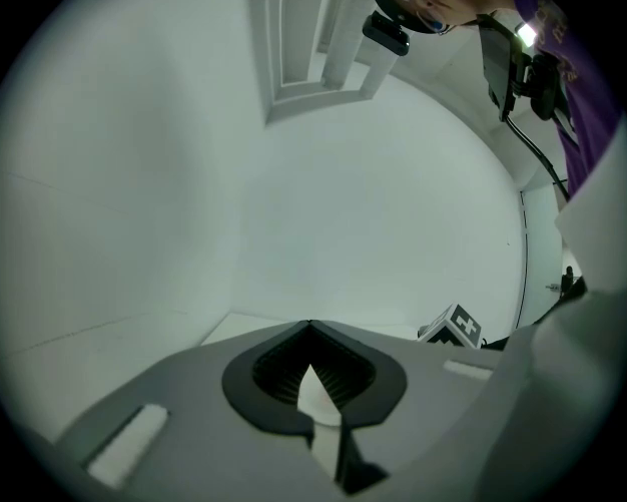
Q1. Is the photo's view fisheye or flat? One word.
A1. Fisheye

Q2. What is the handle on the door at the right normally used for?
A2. Opening the door

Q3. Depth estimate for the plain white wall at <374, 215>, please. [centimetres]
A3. From where the picture was taken, the plain white wall at <374, 215> is about 61.6cm away.

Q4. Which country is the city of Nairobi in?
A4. Kenya

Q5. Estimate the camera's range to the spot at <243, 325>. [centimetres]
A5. The camera sees the spot at <243, 325> at a depth of 45.4cm.

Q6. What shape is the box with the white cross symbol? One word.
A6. Cube

